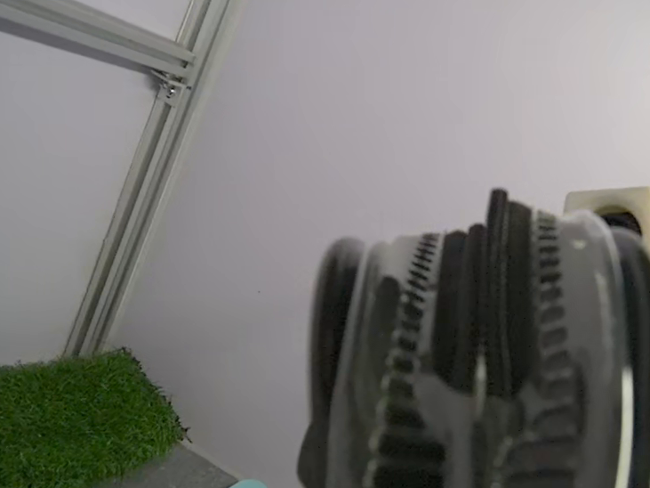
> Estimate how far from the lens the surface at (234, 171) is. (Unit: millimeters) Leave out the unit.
835
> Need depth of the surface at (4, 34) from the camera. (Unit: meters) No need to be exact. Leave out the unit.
0.64
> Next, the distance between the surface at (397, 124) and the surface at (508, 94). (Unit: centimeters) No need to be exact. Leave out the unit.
14
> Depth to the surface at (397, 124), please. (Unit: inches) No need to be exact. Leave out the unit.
30
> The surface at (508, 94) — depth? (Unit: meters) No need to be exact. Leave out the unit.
0.70
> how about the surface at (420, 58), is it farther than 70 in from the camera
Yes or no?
no
